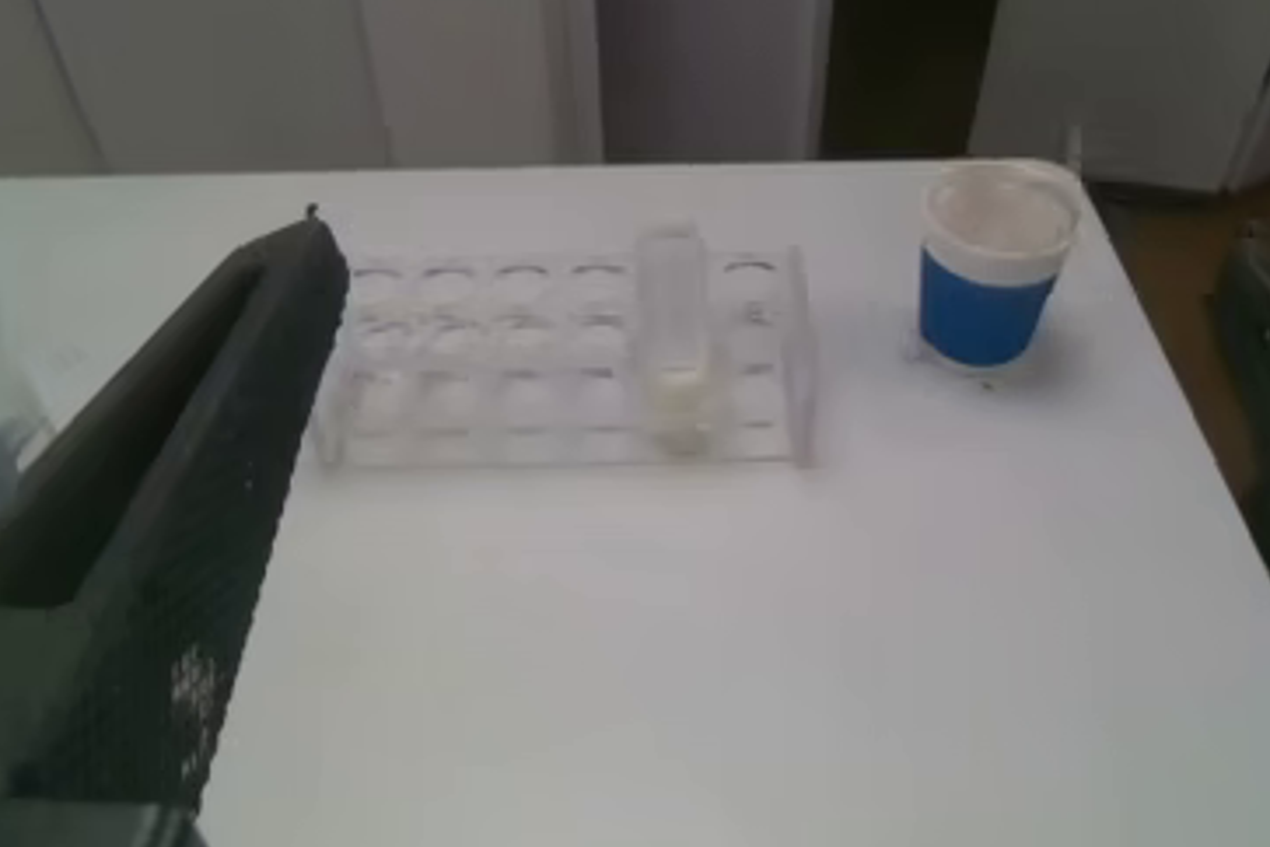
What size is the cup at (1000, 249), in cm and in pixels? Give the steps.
Real span ~ 10.3 cm
Endpoints: (1000, 162), (1000, 365)
Span in the image = 365 - 162 = 203 px
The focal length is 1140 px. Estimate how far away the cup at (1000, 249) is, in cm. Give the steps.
Depth = focal length * real span / span in the image = 1140 * 10.3 / 203 = 57.8 cm
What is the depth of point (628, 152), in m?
1.603
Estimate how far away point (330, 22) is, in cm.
144.1
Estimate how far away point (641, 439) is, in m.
0.559
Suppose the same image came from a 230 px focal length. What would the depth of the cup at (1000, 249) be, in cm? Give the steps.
Depth = focal length * real span / span in the image = 230 * 10.3 / 203 = 11.7 cm
